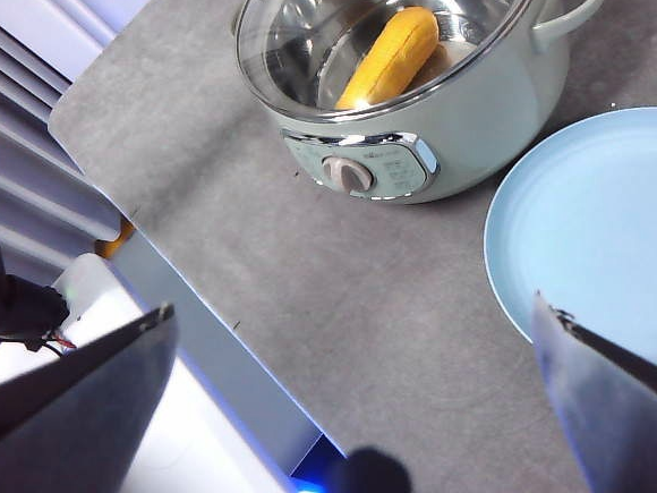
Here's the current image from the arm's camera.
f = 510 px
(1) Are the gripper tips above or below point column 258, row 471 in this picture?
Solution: above
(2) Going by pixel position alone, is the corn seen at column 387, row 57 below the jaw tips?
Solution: no
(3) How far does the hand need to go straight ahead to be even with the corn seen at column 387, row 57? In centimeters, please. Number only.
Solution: 31.2
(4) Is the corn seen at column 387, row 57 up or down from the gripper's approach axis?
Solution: up
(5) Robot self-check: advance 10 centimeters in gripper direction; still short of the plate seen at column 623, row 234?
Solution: yes
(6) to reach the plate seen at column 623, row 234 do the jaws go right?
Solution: yes
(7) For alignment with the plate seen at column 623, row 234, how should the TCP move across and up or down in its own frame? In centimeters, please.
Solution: 18.4 right and 6.6 down
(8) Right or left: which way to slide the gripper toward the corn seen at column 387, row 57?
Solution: right
